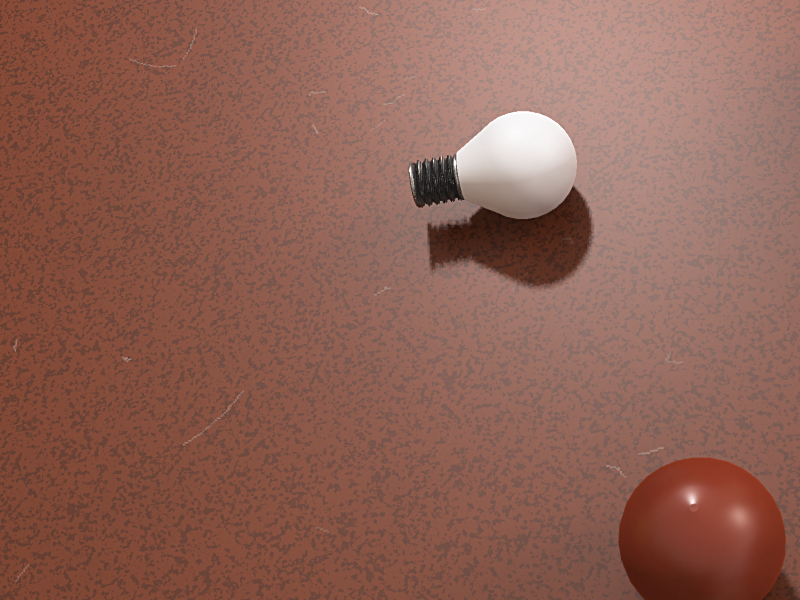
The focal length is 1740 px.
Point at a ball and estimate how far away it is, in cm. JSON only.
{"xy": [702, 533], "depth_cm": 40.1}
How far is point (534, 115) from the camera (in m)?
0.486
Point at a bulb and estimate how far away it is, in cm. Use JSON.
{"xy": [503, 168], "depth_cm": 47.9}
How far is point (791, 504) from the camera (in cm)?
44.0
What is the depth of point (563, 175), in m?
0.482
